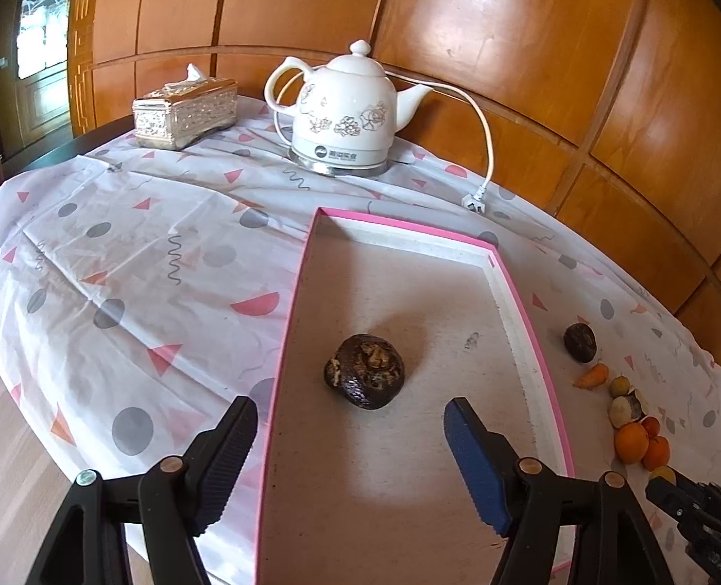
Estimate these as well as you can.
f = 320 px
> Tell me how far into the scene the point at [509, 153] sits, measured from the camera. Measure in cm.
44.5 centimeters.
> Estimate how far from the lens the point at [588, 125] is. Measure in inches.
13.9 inches.
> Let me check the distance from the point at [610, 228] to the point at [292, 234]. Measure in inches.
20.7 inches.
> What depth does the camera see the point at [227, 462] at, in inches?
3.0 inches.
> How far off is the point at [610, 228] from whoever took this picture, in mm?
423 millimeters.
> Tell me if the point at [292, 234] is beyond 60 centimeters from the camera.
Nope.
